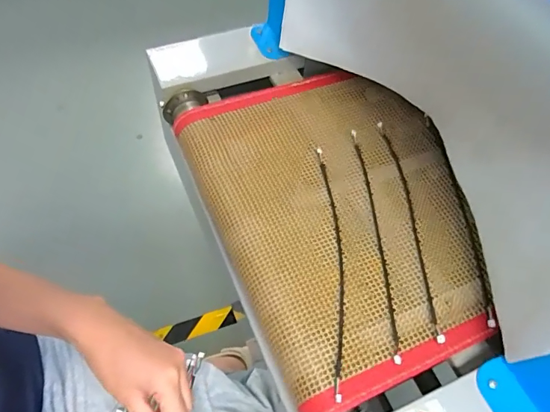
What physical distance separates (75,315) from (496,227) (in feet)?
1.263

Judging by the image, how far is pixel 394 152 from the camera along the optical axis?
1.768ft

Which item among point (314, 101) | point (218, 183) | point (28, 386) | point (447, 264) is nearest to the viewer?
point (28, 386)

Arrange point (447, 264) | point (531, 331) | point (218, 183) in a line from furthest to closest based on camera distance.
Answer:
1. point (218, 183)
2. point (447, 264)
3. point (531, 331)

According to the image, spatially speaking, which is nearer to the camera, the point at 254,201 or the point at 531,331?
the point at 531,331

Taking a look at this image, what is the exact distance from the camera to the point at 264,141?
1.780 feet

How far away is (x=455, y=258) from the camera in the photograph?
1.533 ft

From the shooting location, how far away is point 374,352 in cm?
40.1

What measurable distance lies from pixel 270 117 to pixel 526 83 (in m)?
0.307

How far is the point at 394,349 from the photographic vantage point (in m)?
0.403

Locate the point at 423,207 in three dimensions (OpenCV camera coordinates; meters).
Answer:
(0.173, 0.001, 0.502)

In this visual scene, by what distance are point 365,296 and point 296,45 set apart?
0.336 metres

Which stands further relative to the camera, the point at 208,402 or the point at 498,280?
the point at 208,402

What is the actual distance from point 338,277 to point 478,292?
0.146 m

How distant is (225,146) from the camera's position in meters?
0.538

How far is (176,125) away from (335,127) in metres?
0.211

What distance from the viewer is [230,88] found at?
2.015 feet

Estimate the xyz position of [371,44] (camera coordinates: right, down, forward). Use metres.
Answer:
(0.099, -0.167, 0.440)

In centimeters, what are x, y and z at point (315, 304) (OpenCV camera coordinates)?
(4.0, 9.8, 42.3)

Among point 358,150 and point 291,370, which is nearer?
point 291,370

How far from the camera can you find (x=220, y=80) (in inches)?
23.32

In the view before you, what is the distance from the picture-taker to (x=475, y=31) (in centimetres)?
33.5

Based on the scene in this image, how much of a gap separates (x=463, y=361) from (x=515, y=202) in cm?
15.9
